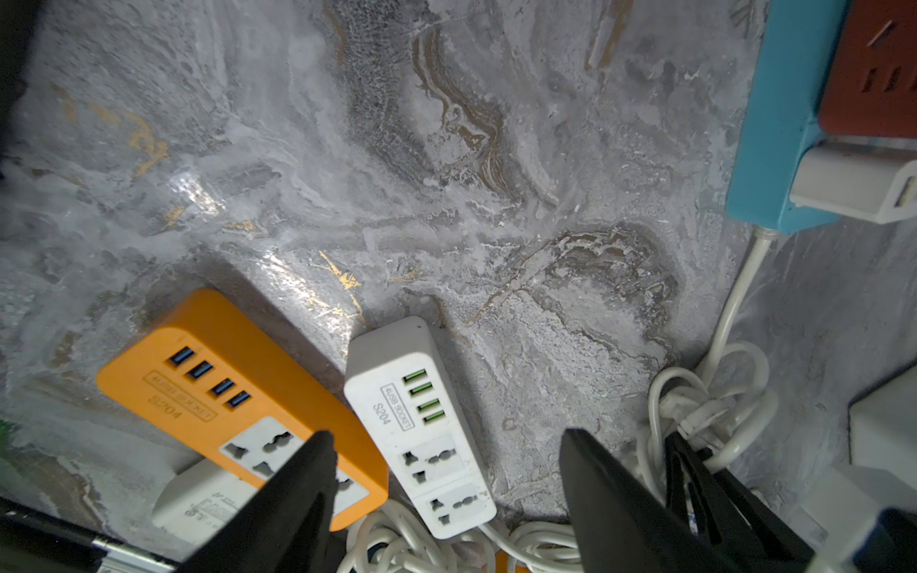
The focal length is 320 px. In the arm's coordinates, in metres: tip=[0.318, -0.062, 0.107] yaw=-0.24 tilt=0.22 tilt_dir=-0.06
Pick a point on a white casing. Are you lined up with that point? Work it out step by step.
White casing: at (434, 448)
Spot straight below the gripper: (414, 290)
Offset right in the image ~ 0.005 m
Offset up in the image ~ -0.086 m
Image right, in the arm's axes = (cos(yaw), sin(yaw)) = (cos(-0.24), sin(-0.24)) = (0.971, -0.238)
Image up, in the arm's axes = (-sin(yaw), cos(yaw)) = (0.238, 0.971)
Move = offset right * image right + offset up * image up = 0.005 * (0.971, -0.238) + (-0.086) * (0.238, 0.971) = (-0.016, -0.085) m
New position = tip + move = (0.318, -0.062) + (-0.016, -0.085) = (0.302, -0.147) m
Distance to move = sqrt((-0.016)**2 + (-0.085)**2) = 0.086 m
Lined up (within 0.02 m)? 0.086 >= 0.02, so no
